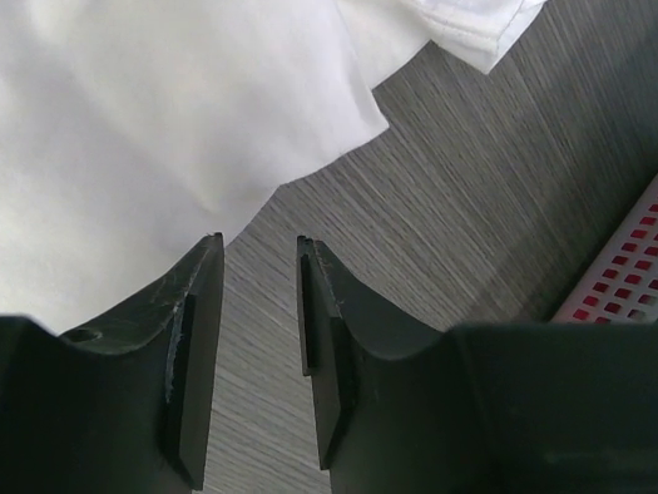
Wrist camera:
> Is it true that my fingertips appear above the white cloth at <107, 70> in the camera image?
No.
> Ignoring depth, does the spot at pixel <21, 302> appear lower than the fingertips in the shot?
Yes.
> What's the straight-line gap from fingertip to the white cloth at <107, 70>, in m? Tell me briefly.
Looks like 0.073 meters.
